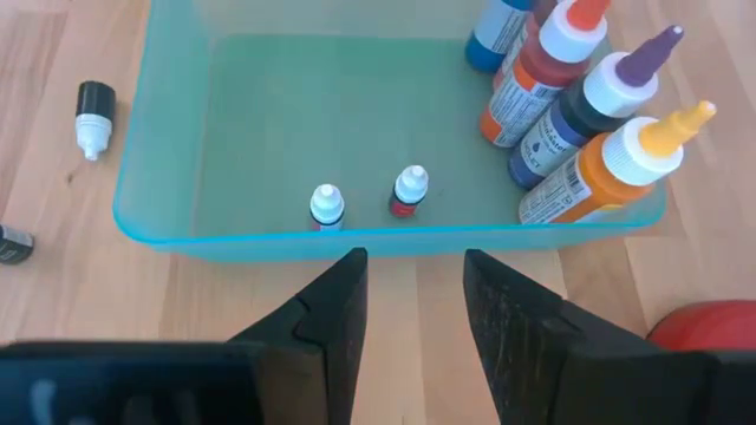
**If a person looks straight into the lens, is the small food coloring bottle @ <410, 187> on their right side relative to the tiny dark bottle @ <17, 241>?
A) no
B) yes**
A)

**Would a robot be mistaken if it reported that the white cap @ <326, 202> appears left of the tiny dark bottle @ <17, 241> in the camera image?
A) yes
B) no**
A)

